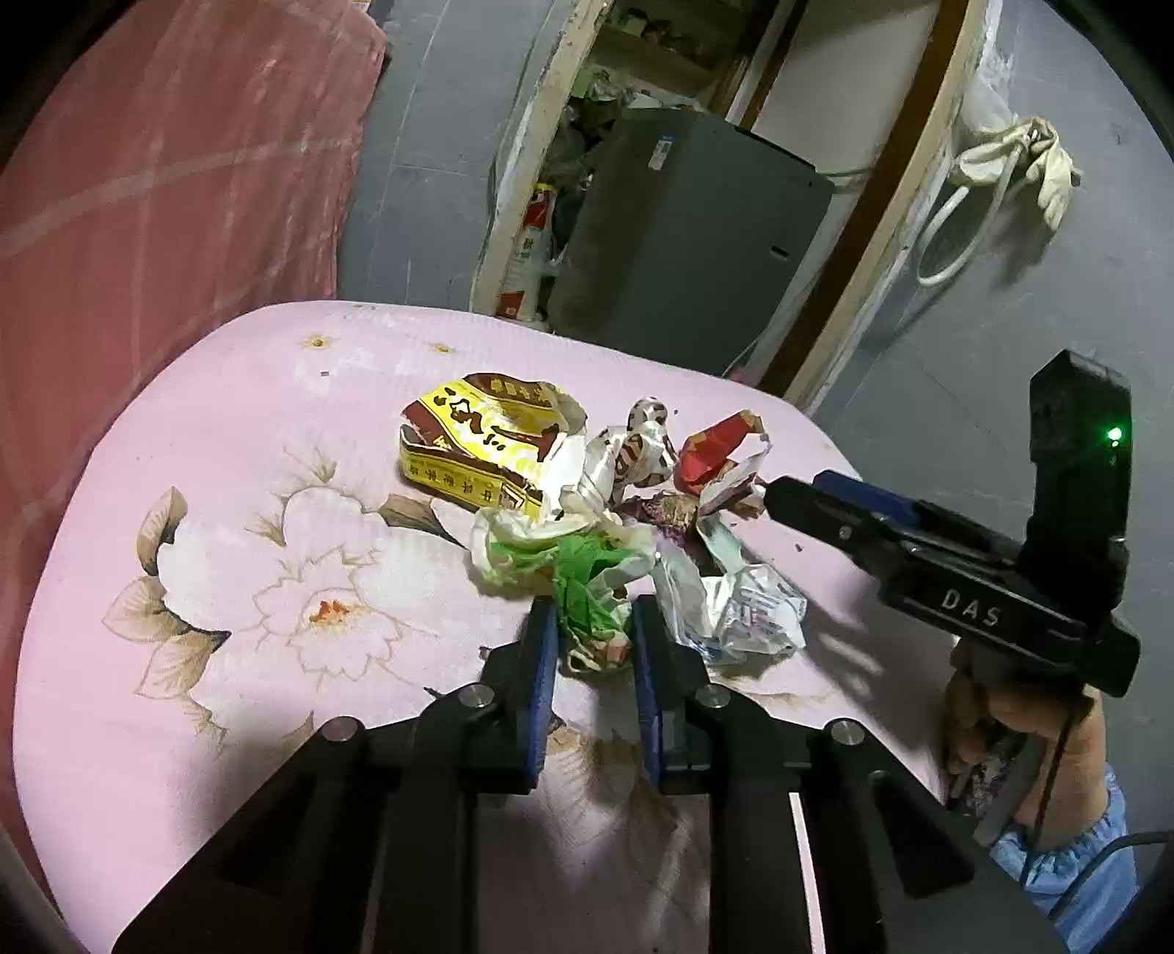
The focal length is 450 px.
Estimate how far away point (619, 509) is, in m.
0.16
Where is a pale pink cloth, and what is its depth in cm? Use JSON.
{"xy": [221, 412], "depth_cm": 13.3}
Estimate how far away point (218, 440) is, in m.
0.12
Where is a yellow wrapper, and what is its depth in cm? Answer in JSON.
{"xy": [483, 439], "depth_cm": 15.1}
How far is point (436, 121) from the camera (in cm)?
40.7
